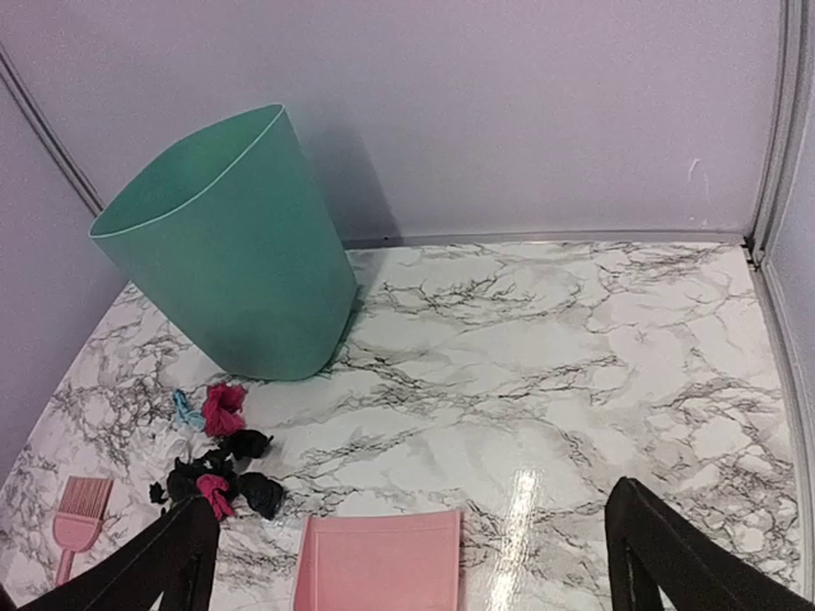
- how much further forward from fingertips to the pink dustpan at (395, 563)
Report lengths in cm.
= 13.7
